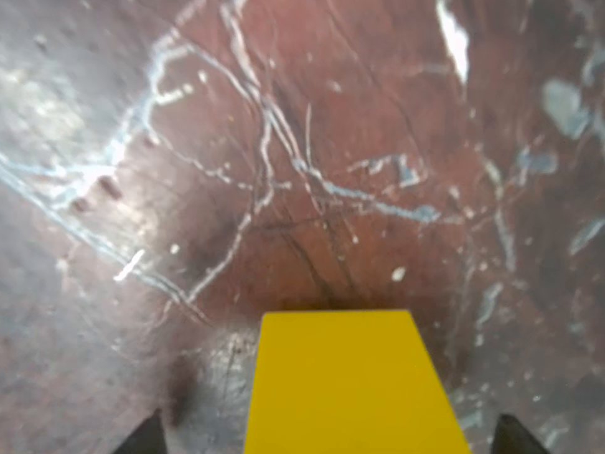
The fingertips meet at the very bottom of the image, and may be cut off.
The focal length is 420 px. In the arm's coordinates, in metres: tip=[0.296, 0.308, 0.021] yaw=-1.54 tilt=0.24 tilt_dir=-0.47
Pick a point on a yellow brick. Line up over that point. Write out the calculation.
Yellow brick: pixel (352, 399)
Going straight down, the gripper lands at: (325, 406)
Offset right in the picture ≈ 0.001 m
Offset up in the picture ≈ 0.026 m
Picture right, in the arm's axes = (cos(yaw), sin(yaw)) = (cos(-1.54), sin(-1.54)) = (0.031, -1.000)
Picture up, in the arm's axes = (-sin(yaw), cos(yaw)) = (1.000, 0.031)
Move = offset right × picture right + offset up × picture up = 0.001 × (0.031, -1.000) + 0.026 × (1.000, 0.031) = (0.026, 0.000) m
New position = tip + move = (0.296, 0.308) + (0.026, 0.000) = (0.322, 0.308) m
Distance to move = √(0.026² + 0.000²) = 0.026 m
Lined up to begin with (within 0.02 m)? 0.026 ≥ 0.02, so no
